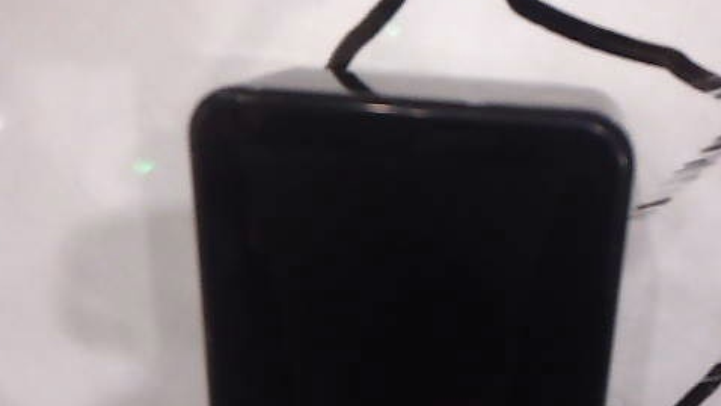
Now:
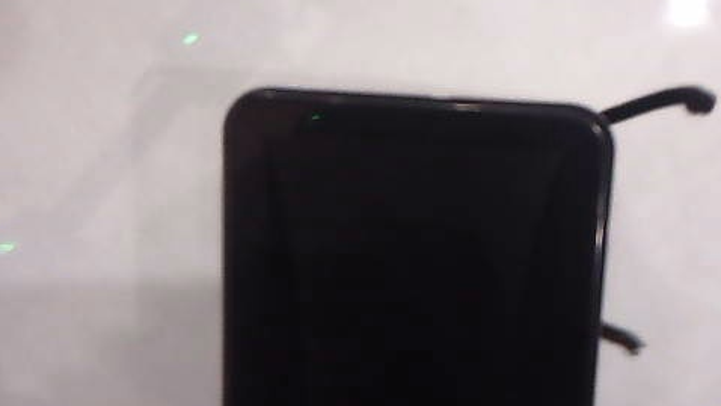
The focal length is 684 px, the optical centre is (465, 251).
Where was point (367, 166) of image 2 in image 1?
moved
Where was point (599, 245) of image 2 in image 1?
moved
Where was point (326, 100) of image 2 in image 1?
on the gripper
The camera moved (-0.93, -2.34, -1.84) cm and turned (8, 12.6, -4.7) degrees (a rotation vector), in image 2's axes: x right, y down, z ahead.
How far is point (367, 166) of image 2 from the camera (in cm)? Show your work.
Same point in image 1: it moved, so can't triangulate
Estimated depth ≈ 8.9 cm
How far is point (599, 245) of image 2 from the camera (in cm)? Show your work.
Same point in image 1: it moved, so can't triangulate
Estimated depth ≈ 9.1 cm
